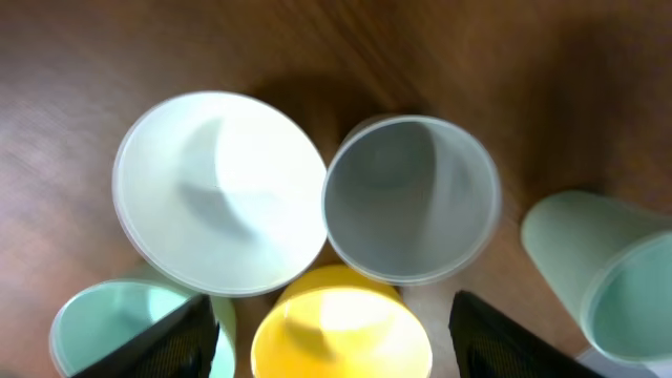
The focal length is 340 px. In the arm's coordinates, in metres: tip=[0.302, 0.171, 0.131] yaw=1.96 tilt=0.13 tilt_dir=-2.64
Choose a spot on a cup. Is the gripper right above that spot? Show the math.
Cup: at (595, 240)
Spot straight below the gripper: (337, 219)
Offset right in the image ≈ 0.131 m
Offset up in the image ≈ -0.015 m
Image right, in the arm's axes = (cos(yaw), sin(yaw)) = (cos(1.96), sin(1.96)) = (-0.379, 0.925)
Image up, in the arm's axes = (-sin(yaw), cos(yaw)) = (-0.925, -0.379)
Move = offset right × image right + offset up × image up = 0.131 × (-0.379, 0.925) + (-0.015) × (-0.925, -0.379) = (-0.036, 0.127) m
New position = tip + move = (0.302, 0.171) + (-0.036, 0.127) = (0.266, 0.298) m
Length of the move = √((-0.036)² + 0.127²) = 0.132 m
Lined up (within 0.02 m)? 0.132 ≥ 0.02, so no
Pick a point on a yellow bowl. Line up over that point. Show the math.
Yellow bowl: at (341, 331)
Spot straight below the gripper: (337, 219)
Offset right in the image ≈ 0.004 m
Offset up in the image ≈ -0.132 m
Image right, in the arm's axes = (cos(yaw), sin(yaw)) = (cos(1.96), sin(1.96)) = (-0.379, 0.925)
Image up, in the arm's axes = (-sin(yaw), cos(yaw)) = (-0.925, -0.379)
Move = offset right × image right + offset up × image up = 0.004 × (-0.379, 0.925) + (-0.132) × (-0.925, -0.379) = (0.121, 0.054) m
New position = tip + move = (0.302, 0.171) + (0.121, 0.054) = (0.423, 0.225) m
Length of the move = √(0.121² + 0.054²) = 0.133 m
Lined up already (within 0.02 m)? 0.133 ≥ 0.02, so no
